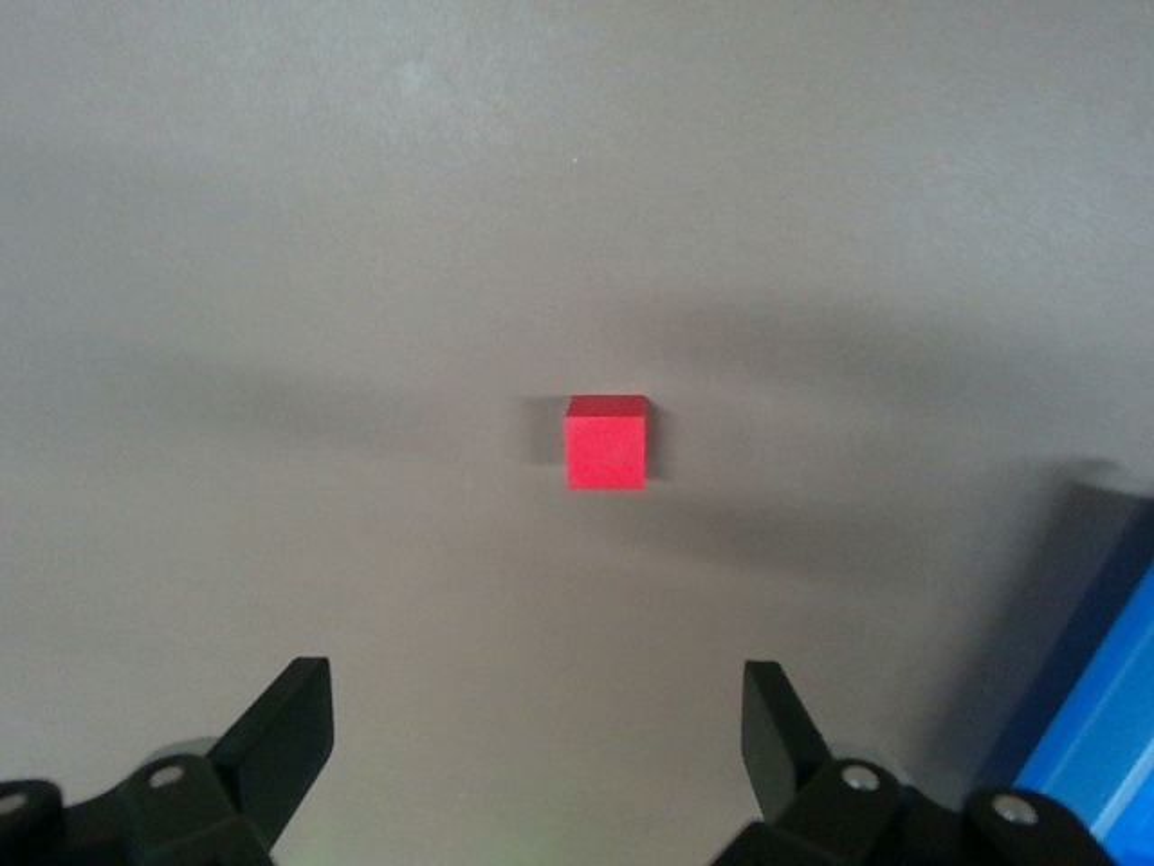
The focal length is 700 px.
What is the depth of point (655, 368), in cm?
32.8
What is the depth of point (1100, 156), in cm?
28.2
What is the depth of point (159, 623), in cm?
40.1
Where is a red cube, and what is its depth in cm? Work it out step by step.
Pixel: (603, 424)
Edges: (605, 396), (605, 489)
Apparent size = 489 - 396 = 93 px
Actual size ≈ 4.3 cm
Depth = focal length * actual size / apparent size = 700 * 4.3 / 93 = 32.4 cm
